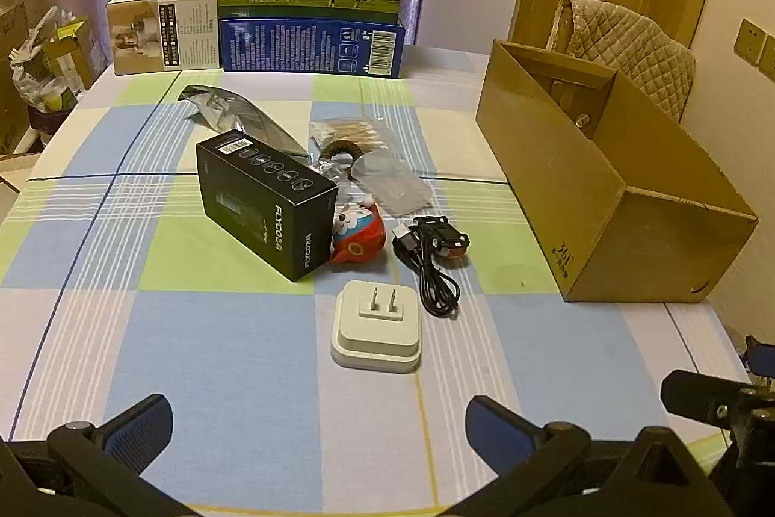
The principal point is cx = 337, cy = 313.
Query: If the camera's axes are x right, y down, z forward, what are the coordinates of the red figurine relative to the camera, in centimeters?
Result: (2.9, -4.4, 35.9)
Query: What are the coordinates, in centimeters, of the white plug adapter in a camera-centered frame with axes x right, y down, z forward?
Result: (3.6, 2.4, 31.1)
